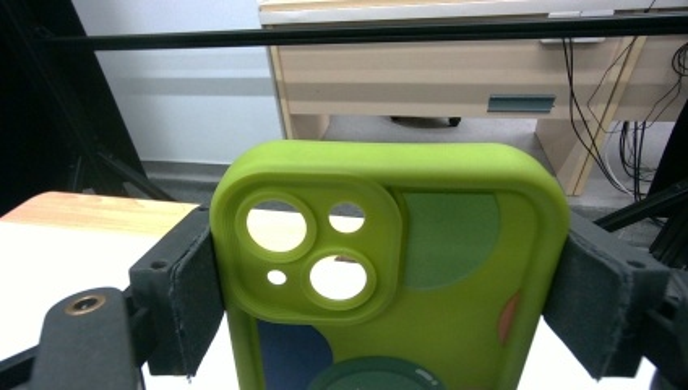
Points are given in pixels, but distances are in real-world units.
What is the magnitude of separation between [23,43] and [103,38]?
0.889 feet

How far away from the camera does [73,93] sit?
1.292m

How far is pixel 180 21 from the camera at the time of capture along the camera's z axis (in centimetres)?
129.7

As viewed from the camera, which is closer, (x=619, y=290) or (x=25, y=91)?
(x=619, y=290)

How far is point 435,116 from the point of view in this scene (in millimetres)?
1356

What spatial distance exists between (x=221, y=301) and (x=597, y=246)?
0.082m

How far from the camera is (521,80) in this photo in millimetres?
1199

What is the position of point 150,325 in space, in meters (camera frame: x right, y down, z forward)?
(-0.035, 0.024, 0.064)

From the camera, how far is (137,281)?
0.207ft

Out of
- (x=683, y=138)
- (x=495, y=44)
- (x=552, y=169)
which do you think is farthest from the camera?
(x=552, y=169)

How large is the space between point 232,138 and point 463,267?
1627mm

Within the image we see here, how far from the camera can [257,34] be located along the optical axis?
0.996 m

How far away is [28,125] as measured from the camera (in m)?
1.287

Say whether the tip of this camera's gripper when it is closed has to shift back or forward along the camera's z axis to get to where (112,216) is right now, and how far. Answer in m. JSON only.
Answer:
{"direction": "forward", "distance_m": 0.395}

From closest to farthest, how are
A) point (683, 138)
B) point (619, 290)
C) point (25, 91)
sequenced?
point (619, 290), point (683, 138), point (25, 91)

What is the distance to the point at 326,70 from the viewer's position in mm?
1341

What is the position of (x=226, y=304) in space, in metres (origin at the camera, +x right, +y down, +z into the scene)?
(-0.028, 0.027, 0.084)

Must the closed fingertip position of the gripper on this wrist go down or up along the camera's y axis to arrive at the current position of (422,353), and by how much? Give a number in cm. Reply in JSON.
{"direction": "down", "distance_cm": 3.3}

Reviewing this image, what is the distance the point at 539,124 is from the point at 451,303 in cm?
197.8

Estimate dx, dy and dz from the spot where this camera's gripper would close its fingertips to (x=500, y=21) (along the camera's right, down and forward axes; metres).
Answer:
(0.367, -0.416, 0.721)

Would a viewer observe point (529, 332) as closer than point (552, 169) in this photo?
Yes

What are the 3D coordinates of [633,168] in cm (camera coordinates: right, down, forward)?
(110.1, -9.8, 132.4)

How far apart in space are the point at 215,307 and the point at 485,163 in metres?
0.067

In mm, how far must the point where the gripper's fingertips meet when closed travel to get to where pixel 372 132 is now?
1892

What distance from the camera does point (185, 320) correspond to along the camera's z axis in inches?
2.66

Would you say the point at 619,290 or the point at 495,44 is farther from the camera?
the point at 495,44
